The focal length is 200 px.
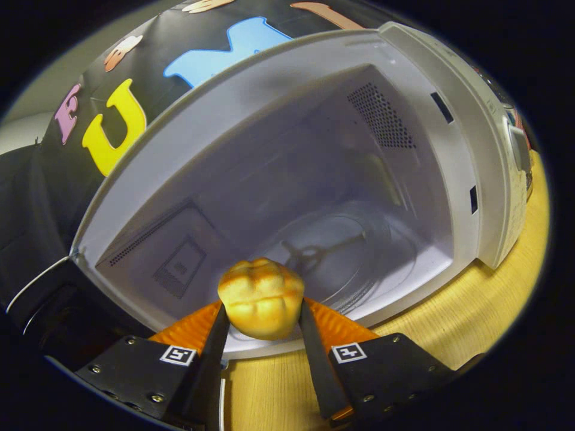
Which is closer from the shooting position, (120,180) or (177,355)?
(177,355)

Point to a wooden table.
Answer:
(475,317)

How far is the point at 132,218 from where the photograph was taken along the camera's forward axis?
0.286ft

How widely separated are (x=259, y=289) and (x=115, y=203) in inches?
4.25

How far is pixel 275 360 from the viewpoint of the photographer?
0.495 feet

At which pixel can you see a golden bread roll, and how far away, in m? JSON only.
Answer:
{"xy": [262, 296], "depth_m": 0.111}

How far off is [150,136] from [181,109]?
0.074ft

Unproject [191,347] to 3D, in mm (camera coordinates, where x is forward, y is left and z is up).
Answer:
(64, 43, -72)

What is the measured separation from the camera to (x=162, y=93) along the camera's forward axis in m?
0.315

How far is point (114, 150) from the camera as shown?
35.5 cm

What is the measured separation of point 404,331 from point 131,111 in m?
0.697

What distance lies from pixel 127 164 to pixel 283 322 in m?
0.140

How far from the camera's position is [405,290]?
0.114 m

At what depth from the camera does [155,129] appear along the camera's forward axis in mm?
71

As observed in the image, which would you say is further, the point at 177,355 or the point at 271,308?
the point at 271,308

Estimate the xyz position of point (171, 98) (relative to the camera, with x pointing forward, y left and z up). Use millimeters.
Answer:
(324, 263, 329)

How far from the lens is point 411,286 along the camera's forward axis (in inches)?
4.46

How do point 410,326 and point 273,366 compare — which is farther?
point 273,366

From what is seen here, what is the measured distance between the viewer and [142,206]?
0.281 feet
